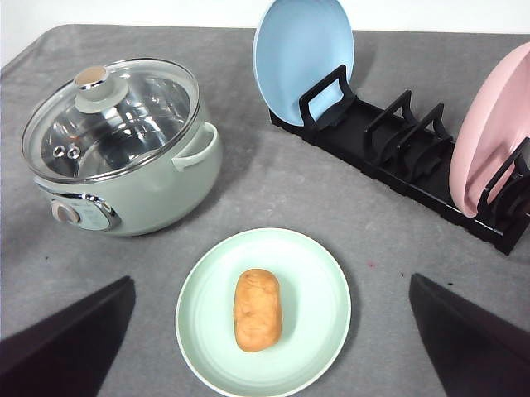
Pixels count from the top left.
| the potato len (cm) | 8.5 |
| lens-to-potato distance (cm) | 39.8 |
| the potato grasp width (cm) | 5.0 |
